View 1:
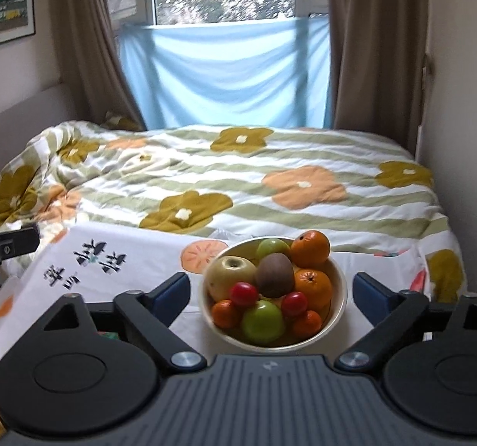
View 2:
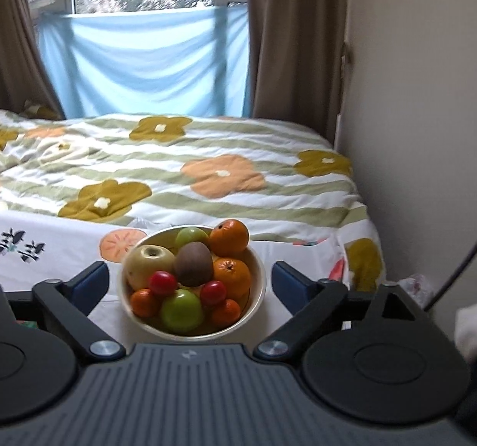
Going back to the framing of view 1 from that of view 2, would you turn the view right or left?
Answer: left
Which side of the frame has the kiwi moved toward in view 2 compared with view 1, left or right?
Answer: left
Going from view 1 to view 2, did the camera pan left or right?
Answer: right
